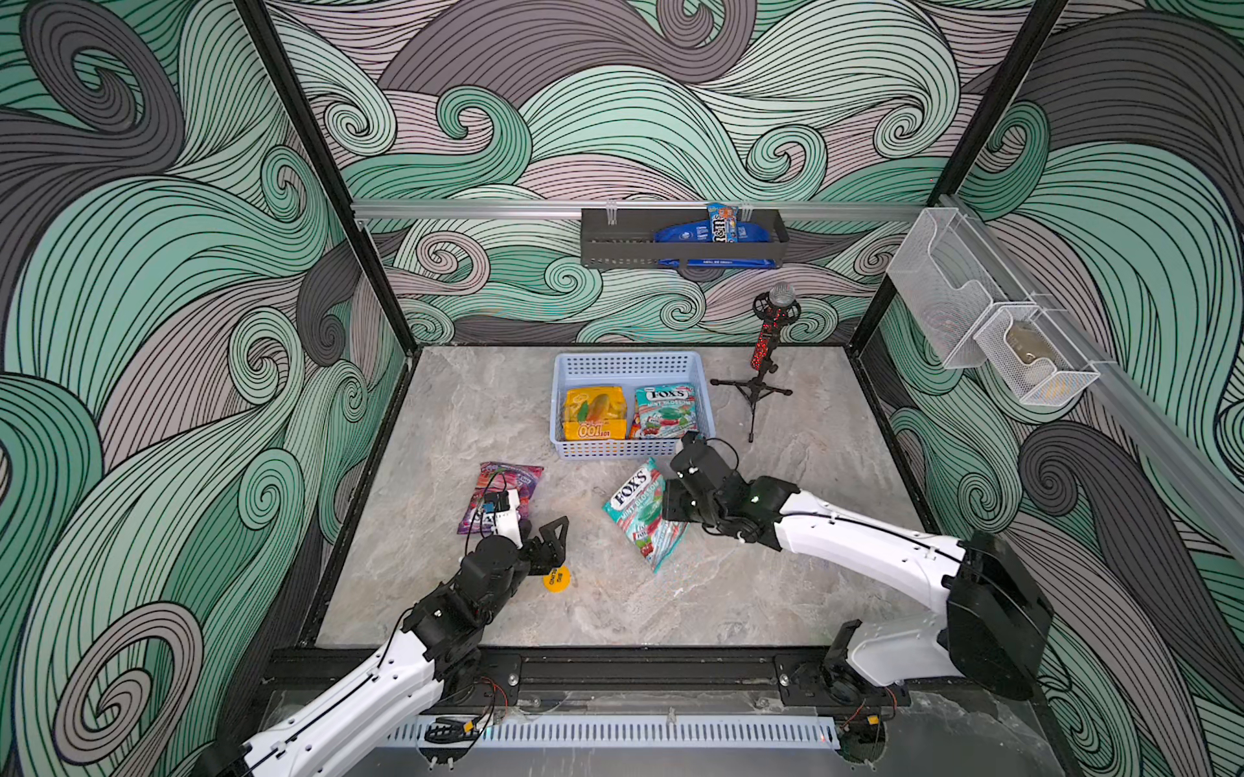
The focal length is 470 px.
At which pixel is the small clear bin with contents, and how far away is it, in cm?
(1040, 366), 64.7 cm
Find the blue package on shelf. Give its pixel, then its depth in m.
(748, 232), 0.939 m
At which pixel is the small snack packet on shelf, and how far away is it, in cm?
(724, 217), 92.5 cm
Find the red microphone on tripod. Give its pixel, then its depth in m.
(779, 307), 0.962 m
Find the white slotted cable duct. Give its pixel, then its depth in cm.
(813, 732), 70.7 cm
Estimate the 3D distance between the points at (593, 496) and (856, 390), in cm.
69.2
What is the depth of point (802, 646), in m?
0.79
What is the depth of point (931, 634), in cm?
50.6
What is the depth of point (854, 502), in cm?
95.8
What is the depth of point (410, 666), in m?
0.55
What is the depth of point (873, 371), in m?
1.22
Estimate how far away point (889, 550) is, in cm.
47.6
